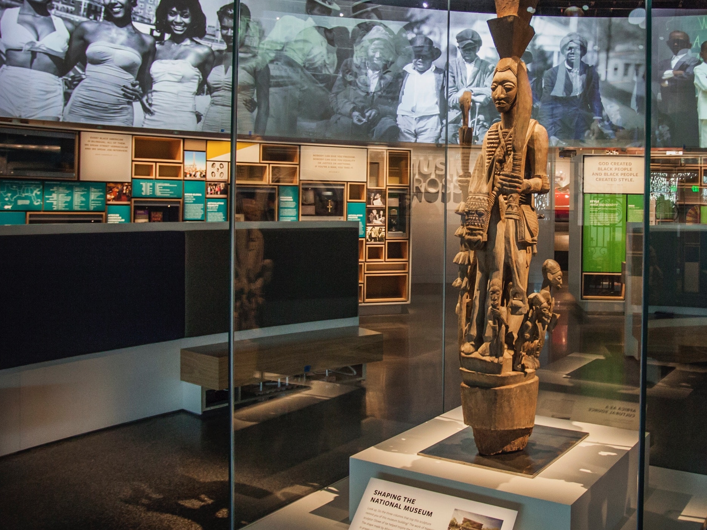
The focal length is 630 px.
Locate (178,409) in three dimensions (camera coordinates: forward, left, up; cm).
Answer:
(526, 125, -106)

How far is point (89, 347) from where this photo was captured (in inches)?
184

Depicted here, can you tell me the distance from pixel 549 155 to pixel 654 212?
3.53ft

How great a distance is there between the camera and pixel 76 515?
358 cm

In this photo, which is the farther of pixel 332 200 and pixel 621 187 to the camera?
pixel 332 200

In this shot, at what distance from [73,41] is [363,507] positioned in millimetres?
6322

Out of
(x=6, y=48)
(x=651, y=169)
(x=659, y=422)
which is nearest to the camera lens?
(x=651, y=169)

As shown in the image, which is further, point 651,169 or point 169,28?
point 169,28

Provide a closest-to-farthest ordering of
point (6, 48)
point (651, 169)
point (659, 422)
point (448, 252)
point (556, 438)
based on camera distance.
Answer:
point (651, 169)
point (659, 422)
point (556, 438)
point (448, 252)
point (6, 48)

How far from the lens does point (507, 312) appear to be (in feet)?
8.40

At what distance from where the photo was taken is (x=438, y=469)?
2503 mm

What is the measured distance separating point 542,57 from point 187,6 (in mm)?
5706

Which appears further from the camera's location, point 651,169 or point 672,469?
point 672,469

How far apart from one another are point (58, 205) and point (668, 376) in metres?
6.70

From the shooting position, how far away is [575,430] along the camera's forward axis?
2863mm

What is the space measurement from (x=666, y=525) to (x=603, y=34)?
87.3 inches

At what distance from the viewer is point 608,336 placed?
3.21 metres

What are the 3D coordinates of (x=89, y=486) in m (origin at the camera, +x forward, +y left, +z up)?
(3.95, 1.38, -1.18)

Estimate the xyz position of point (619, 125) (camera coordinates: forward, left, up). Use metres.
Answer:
(2.26, -1.03, 0.54)

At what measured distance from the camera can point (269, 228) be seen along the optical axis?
9.49ft

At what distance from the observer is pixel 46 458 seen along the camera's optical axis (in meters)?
4.39

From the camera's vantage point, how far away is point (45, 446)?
4596mm

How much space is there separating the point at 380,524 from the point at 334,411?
818 mm
